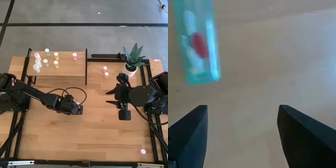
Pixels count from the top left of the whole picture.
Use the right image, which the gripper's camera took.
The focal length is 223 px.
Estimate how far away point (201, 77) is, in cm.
15.8
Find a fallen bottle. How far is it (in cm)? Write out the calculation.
Pixel: (195, 28)
Opposite edges: (177, 29), (215, 27)
Size in the image = sqrt((215 - 177)^2 + (29 - 27)^2) = 38 px
Real size: about 2.7 cm
Depth = focal length * real size / size in the image = 223 * 2.7 / 38 = 15.8 cm
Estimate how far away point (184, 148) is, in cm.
6.8
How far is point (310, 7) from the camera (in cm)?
19.7
